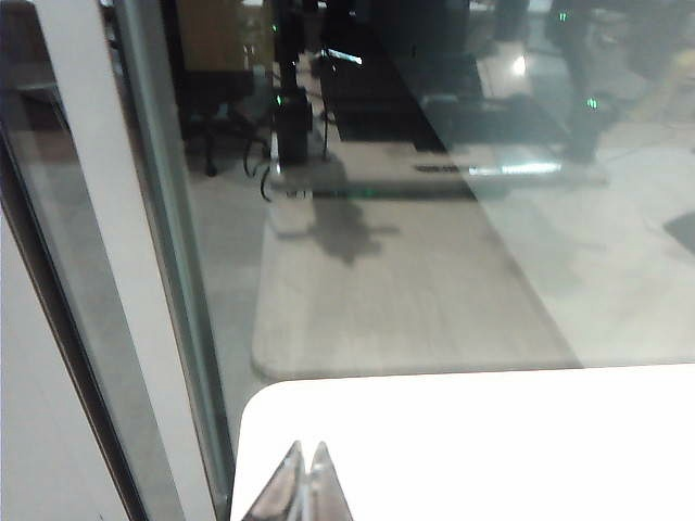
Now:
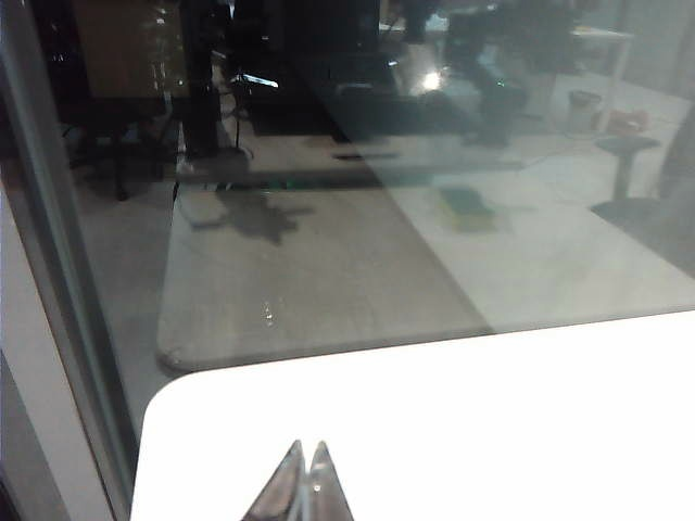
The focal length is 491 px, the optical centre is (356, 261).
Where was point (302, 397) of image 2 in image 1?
[374, 417]
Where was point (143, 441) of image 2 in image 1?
[240, 442]
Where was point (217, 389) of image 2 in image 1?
[302, 401]
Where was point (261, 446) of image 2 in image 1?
[337, 460]
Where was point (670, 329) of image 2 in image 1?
out of view
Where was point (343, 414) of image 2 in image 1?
[410, 437]
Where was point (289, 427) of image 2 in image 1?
[362, 444]
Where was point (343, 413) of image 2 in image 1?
[410, 436]
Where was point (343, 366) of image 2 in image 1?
[412, 390]
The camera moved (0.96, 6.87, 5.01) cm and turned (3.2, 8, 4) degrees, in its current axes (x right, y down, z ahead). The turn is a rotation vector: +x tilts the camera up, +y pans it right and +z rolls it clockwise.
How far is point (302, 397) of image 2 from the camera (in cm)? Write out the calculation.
Match in image 1: (374, 417)
Lens distortion: small
With the camera's turn undone = (374, 417) rotated by (-3.2, -8, -4) degrees = (317, 449)
Shift in y = 449 - 397 = 52 px
Pixels from centre = 449 - 261 = 188 px
Depth = (focal length × move down - pixels from centre × move ahead) / shift = (491 × 6.87 - 188 × 5.01) / 52 = (3373.17 - 941.88) / 52 = 2431.29 / 52 = 46.8 cm
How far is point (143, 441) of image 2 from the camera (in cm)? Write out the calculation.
Match in image 1: (240, 442)
Lens distortion: small
With the camera's turn undone = (240, 442) rotated by (-3.2, -8, -4) degrees = (176, 493)
Shift in y = 493 - 441 = 52 px
Pixels from centre = 493 - 261 = 232 px
Depth = (focal length × move down - pixels from centre × move ahead) / shift = (491 × 6.87 - 232 × 5.01) / 52 = (3373.17 - 1162.32) / 52 = 2210.85 / 52 = 42.5 cm
